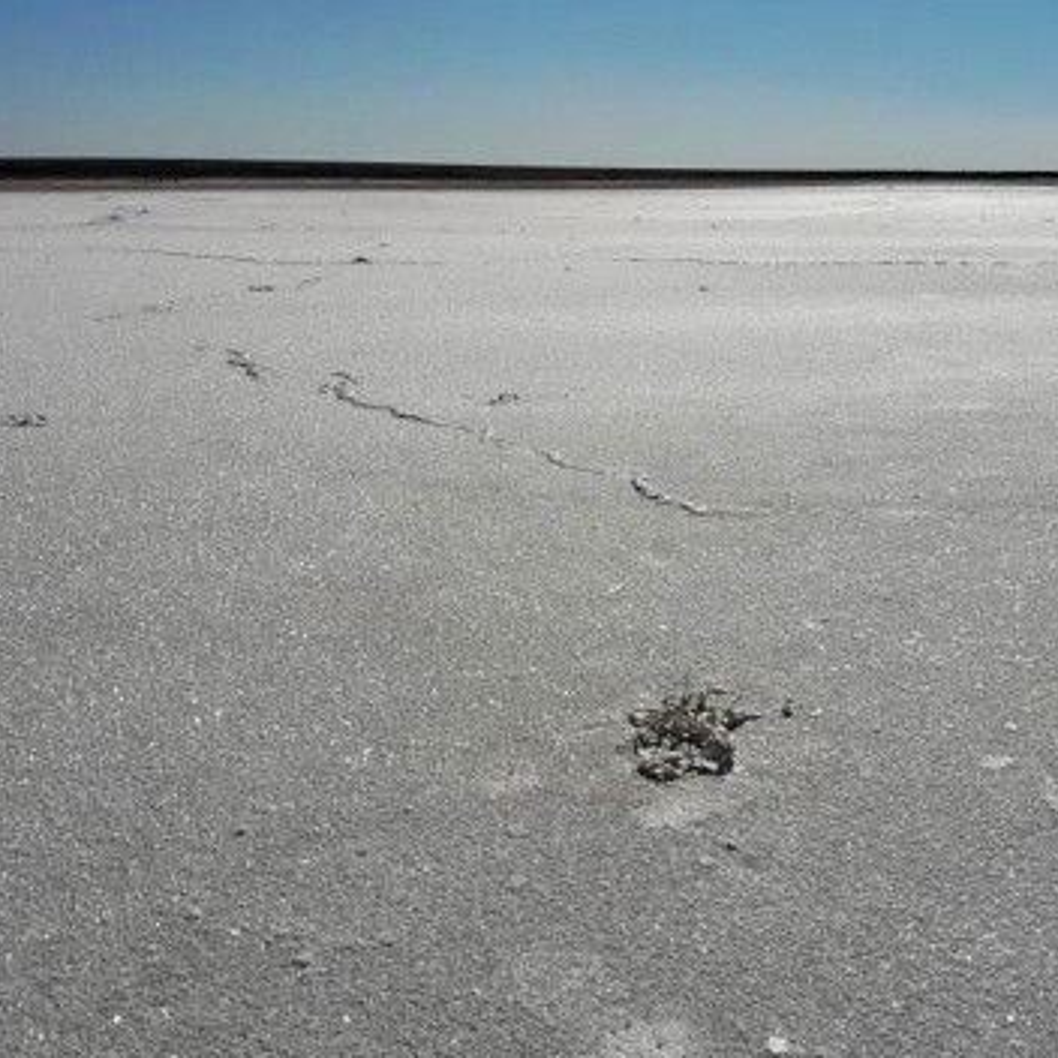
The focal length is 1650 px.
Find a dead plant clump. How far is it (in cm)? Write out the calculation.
Pixel: (686, 734)
Endpoints: (632, 749), (758, 713)
Size in pixels = √((758 − 632)² + (749 − 713)²) = 131 px
Real size ≈ 34.0 cm
Depth = focal length × real size ÷ size in pixels = 1650 × 34.0 ÷ 131 = 428.2 cm
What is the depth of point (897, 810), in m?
3.988
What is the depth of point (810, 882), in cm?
377.0
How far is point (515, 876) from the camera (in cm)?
378.2
